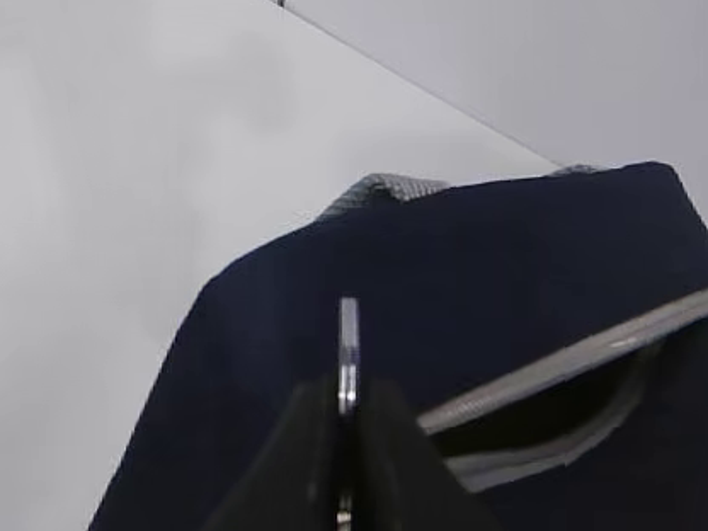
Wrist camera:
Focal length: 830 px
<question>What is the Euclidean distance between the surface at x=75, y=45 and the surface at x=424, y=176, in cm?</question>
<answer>27.6 cm</answer>
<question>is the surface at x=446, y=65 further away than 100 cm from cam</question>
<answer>no</answer>
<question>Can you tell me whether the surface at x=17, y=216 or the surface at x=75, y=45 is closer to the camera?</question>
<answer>the surface at x=17, y=216</answer>
